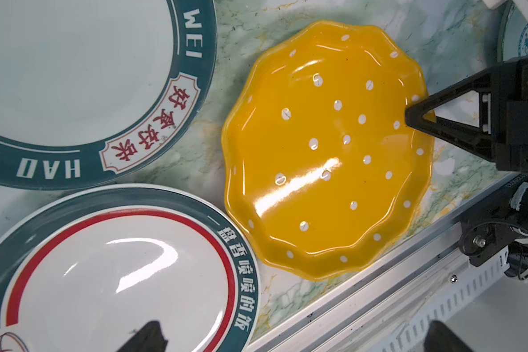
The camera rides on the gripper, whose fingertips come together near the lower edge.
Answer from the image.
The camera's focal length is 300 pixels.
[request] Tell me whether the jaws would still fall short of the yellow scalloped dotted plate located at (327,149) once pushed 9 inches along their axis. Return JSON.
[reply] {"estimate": false}
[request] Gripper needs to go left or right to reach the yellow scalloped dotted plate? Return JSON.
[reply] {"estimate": "right"}
